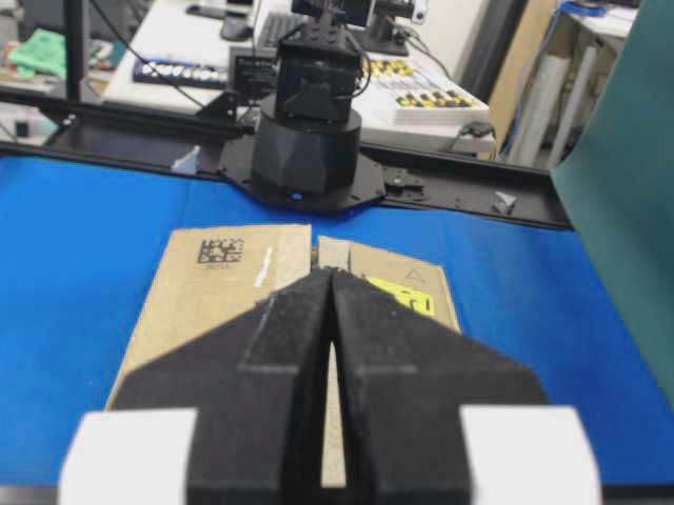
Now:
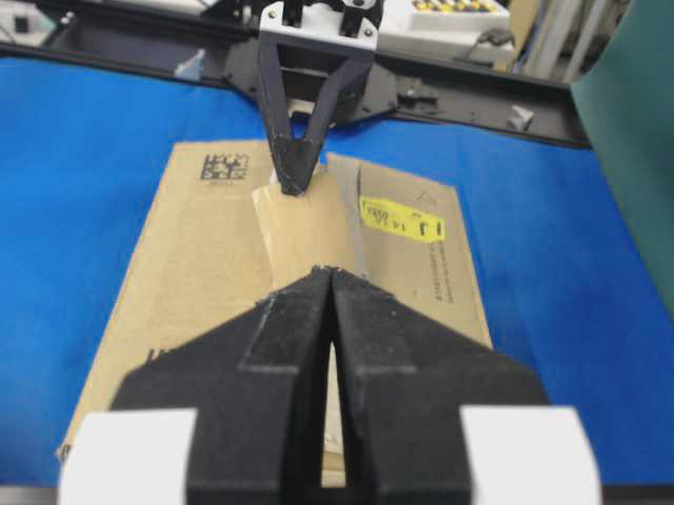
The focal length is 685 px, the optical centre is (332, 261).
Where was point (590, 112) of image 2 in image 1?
[569, 195]
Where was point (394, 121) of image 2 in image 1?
[382, 208]
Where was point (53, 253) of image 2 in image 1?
[52, 340]
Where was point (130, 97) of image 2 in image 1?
[128, 191]
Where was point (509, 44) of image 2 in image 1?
[490, 135]
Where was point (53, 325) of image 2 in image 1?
[51, 410]
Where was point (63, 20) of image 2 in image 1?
[65, 122]
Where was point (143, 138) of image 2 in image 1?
[141, 229]
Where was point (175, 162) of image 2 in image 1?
[173, 247]
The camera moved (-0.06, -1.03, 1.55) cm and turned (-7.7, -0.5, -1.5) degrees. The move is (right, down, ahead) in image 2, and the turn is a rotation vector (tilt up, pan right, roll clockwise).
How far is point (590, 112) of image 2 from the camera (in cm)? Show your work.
In image 1: (569, 195)
Lens distortion: small
Without the rotation = (569, 195) rotated by (7.7, 0.5, 1.5) degrees = (584, 106)
Parallax in x = 584 − 590 = -6 px, too small to triangulate
Depth ≈ 84.7 cm
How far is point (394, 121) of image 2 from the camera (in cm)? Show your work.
In image 1: (382, 208)
Lens distortion: small
Without the rotation = (382, 208) rotated by (7.7, 0.5, 1.5) degrees = (392, 115)
Parallax in y = 115 − 121 = -6 px, too small to triangulate
Depth ≈ 79.5 cm
